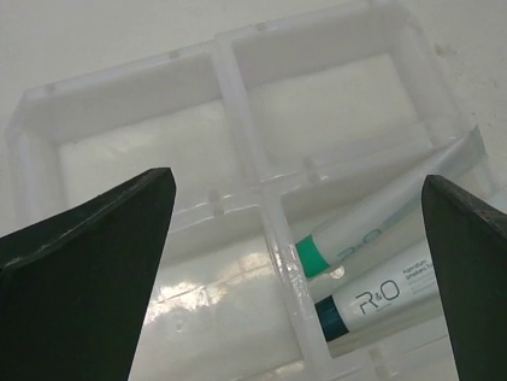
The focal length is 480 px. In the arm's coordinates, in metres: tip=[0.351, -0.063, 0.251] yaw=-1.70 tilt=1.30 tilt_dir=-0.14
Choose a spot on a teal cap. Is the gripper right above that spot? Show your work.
Teal cap: at (312, 261)
Where the gripper would land: (296, 259)
Gap right in the picture: about 0.011 m
Gap up in the picture: about 0.007 m
Picture right, in the arm's axes = (cos(yaw), sin(yaw)) = (cos(-1.70), sin(-1.70)) = (-0.129, -0.992)
Picture up, in the arm's axes = (-sin(yaw), cos(yaw)) = (0.992, -0.129)
Move = gap right * picture right + gap up * picture up = 0.011 * (-0.129, -0.992) + 0.007 * (0.992, -0.129) = (0.006, -0.012) m
Goal = tip + move = (0.351, -0.063) + (0.006, -0.012) = (0.357, -0.075) m
Length of the move = sqrt(0.006^2 + (-0.012)^2) = 0.013 m
Lined up (within 0.02 m)? 0.013 < 0.02, so yes
